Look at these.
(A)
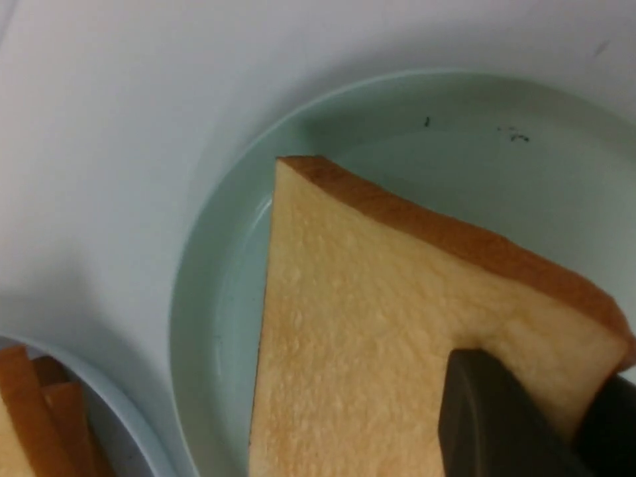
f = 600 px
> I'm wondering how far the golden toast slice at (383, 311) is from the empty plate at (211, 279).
Approximately 10.3 cm.
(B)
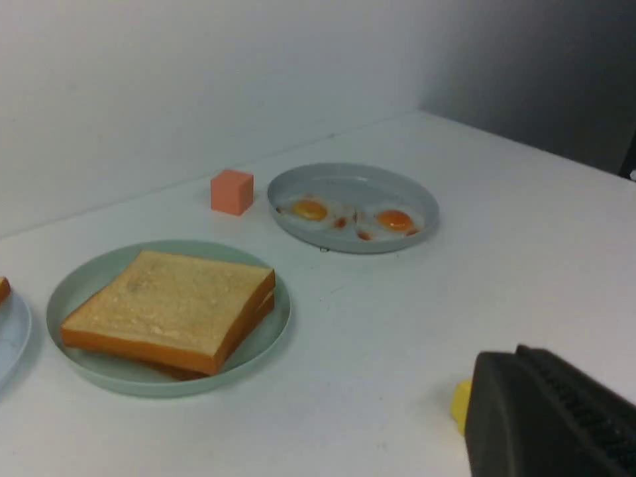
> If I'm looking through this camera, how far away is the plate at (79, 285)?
Approximately 48.1 cm.
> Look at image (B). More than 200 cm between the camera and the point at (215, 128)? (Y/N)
N.
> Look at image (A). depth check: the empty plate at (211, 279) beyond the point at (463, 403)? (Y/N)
Y.
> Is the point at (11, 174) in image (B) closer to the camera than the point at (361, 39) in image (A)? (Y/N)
N.
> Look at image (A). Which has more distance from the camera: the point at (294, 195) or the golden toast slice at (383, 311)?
The point at (294, 195).
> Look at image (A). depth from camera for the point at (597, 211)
Approximately 18.5 cm.
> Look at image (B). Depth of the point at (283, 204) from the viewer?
Approximately 65.5 cm.
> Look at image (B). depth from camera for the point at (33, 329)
Approximately 44.7 cm.
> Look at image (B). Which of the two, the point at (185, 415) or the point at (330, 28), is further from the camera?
The point at (330, 28).
